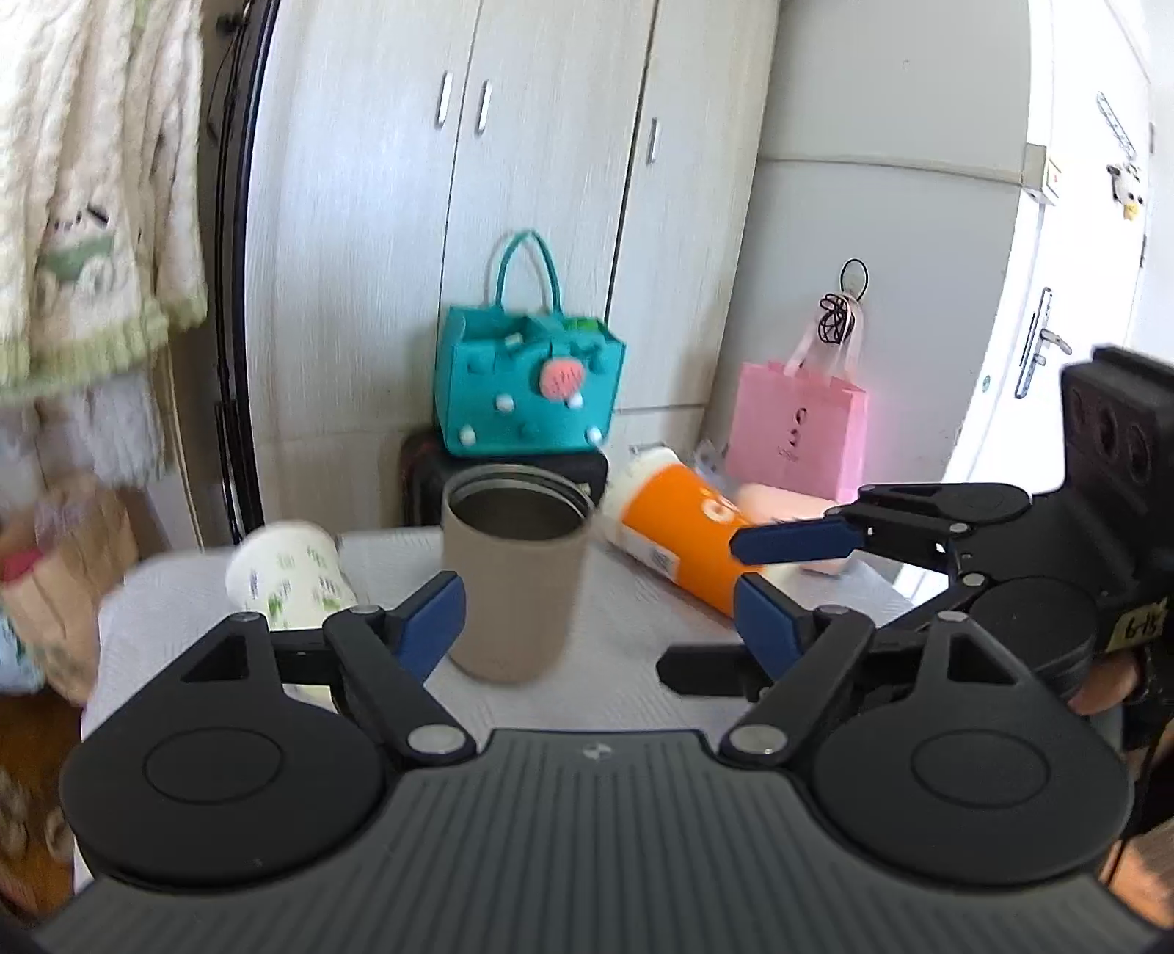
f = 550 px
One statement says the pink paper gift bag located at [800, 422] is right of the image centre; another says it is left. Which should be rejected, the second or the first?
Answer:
the second
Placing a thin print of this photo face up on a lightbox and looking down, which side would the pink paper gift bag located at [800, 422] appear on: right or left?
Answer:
right
